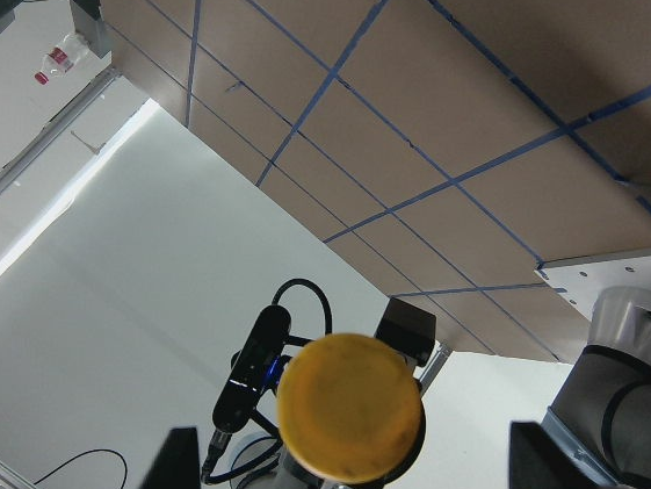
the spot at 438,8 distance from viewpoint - 56 centimetres
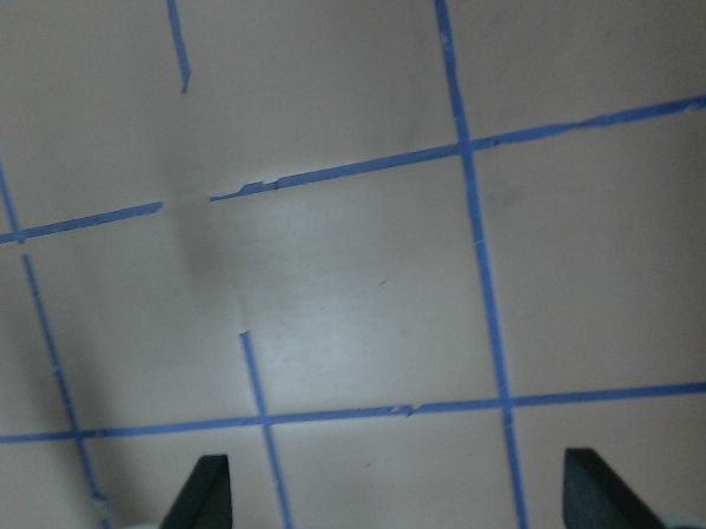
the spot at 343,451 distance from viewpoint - 56 centimetres
